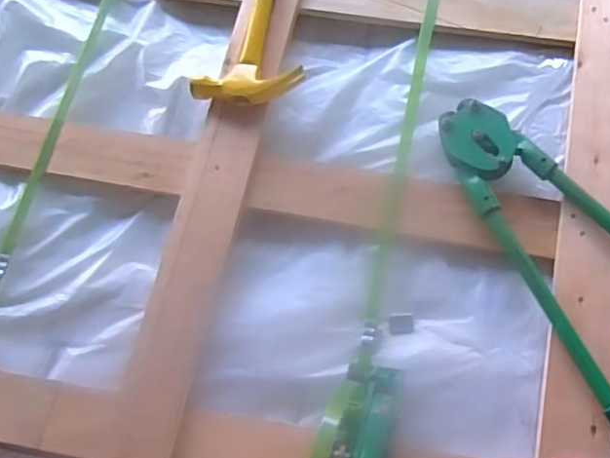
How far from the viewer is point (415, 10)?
2.820 feet

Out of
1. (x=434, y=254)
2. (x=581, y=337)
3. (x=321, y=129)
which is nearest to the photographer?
(x=581, y=337)

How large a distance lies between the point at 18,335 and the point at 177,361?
22.0 centimetres

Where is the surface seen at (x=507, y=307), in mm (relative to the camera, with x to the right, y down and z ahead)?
(250, 97, 682)

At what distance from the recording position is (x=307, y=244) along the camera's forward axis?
0.759 metres

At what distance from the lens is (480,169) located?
0.714 m

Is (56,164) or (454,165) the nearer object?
(454,165)

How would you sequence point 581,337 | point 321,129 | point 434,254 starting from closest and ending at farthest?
point 581,337 → point 434,254 → point 321,129

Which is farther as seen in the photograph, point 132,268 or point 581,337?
point 132,268

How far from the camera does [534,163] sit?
2.319 feet

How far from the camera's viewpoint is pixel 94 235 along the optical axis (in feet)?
2.645

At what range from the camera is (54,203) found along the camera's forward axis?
82.5cm

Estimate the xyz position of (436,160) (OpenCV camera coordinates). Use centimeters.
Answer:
(17.7, -9.2, 76.1)

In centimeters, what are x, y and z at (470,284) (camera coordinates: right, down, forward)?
(21.0, 7.0, 70.8)

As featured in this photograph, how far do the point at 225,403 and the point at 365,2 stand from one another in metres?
0.606

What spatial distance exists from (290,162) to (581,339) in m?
0.435

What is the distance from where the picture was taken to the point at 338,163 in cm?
79.4

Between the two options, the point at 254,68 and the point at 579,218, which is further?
the point at 254,68

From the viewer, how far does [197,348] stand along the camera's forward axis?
2.314 ft

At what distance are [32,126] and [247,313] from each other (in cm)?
43.9

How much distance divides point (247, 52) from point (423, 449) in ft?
1.844

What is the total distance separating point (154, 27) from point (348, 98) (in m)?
0.318

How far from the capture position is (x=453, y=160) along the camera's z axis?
2.453ft
